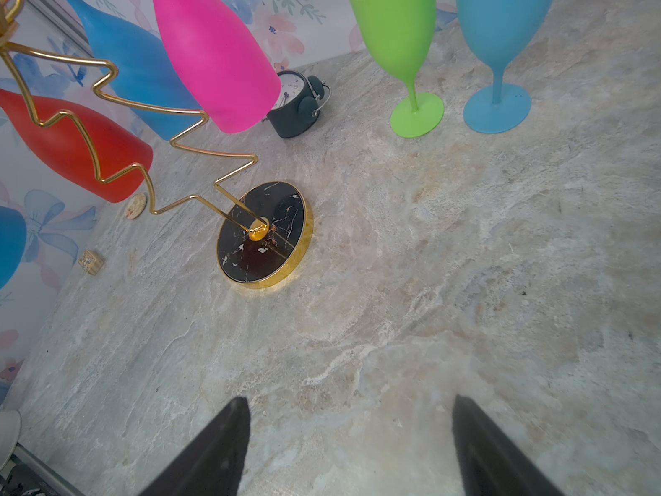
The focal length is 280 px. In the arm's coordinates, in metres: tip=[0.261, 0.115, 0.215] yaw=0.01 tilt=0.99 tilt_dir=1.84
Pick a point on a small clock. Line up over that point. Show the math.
Small clock: at (295, 107)
Spot straight below the gripper: (426, 406)
Error right in the picture ≈ -0.141 m
Error up in the picture ≈ 0.388 m
Picture right, in the arm's axes = (cos(yaw), sin(yaw)) = (cos(0.01), sin(0.01)) = (1.000, 0.010)
Picture up, in the arm's axes = (-sin(yaw), cos(yaw)) = (-0.010, 1.000)
Move = error right × picture right + error up × picture up = -0.141 × (1.000, 0.010) + 0.388 × (-0.010, 1.000) = (-0.145, 0.387) m
Goal = tip + move = (0.261, 0.115) + (-0.145, 0.387) = (0.116, 0.502) m
Distance to move = √((-0.145)² + 0.387²) = 0.413 m
Lined up to begin with (within 0.02 m)? 0.413 ≥ 0.02, so no
